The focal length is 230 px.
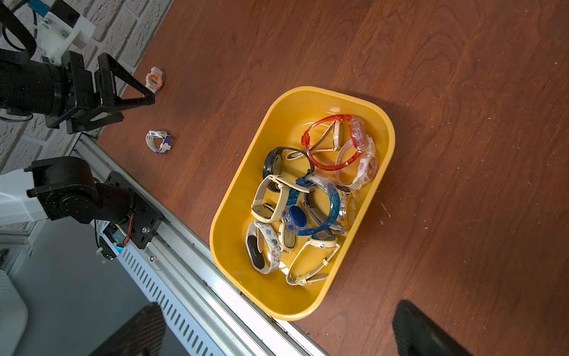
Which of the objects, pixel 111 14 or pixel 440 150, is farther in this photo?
pixel 111 14

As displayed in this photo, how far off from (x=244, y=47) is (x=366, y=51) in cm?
22.5

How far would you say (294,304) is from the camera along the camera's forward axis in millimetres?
261

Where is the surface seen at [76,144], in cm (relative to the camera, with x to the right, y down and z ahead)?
(-52.8, -8.0, 58.6)

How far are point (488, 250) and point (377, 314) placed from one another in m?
0.131

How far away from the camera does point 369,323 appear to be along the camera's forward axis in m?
0.267

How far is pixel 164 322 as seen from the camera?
0.096m

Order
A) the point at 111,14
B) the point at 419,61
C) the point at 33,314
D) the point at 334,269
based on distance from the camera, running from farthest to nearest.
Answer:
the point at 111,14
the point at 33,314
the point at 419,61
the point at 334,269

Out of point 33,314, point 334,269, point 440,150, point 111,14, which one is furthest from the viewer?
point 111,14

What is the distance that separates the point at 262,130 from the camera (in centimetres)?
31.5

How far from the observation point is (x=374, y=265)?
28.0cm

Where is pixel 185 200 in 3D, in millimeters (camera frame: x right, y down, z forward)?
(-175, 37, 409)

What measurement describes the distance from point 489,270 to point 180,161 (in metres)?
0.463

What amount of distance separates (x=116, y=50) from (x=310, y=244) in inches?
27.34

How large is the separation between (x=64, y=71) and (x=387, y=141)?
40.6cm

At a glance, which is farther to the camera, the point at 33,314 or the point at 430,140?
the point at 33,314

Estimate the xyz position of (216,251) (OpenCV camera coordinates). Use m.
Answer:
(-0.087, 0.087, 0.293)

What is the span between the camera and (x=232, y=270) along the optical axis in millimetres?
288

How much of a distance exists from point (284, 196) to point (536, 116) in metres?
0.290

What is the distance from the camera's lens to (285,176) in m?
0.344

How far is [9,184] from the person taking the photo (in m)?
0.323

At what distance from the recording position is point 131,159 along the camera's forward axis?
48.6 centimetres
